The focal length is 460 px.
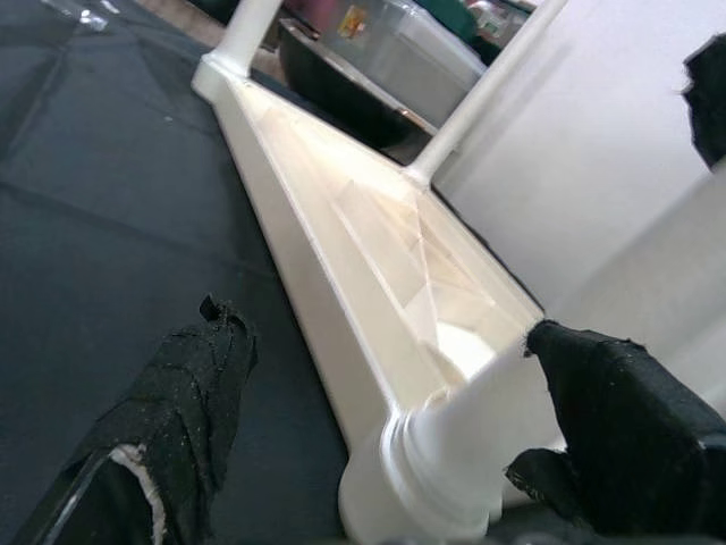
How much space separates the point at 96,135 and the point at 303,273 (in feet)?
0.535

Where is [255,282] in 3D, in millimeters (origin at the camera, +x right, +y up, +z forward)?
(-62, -6, 259)

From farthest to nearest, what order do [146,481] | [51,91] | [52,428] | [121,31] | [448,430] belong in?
[121,31], [51,91], [448,430], [52,428], [146,481]

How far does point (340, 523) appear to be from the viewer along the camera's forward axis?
0.555 ft

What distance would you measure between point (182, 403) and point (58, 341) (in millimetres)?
121

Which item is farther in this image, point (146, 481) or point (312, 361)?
point (312, 361)

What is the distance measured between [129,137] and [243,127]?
0.108m

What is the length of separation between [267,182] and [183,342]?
0.259m

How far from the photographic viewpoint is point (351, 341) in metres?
0.209

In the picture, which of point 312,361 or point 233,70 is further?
point 233,70

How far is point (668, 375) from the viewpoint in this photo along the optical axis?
7.5 cm

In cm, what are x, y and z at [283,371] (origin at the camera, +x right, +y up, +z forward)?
(-3.9, -4.6, 21.3)

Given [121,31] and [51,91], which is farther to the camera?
[121,31]

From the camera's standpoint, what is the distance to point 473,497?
0.511ft

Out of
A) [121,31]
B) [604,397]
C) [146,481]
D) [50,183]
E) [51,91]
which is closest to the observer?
[146,481]

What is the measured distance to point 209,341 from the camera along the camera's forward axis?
0.081 m

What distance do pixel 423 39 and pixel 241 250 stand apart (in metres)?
0.653

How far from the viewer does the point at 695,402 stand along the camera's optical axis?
6.8 centimetres

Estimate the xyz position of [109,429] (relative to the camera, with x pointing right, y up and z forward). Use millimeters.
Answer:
(-34, -21, 61)

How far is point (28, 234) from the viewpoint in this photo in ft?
0.616

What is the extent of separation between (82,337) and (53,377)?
0.068 ft

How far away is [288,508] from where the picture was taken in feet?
0.524

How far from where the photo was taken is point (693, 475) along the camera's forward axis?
61mm
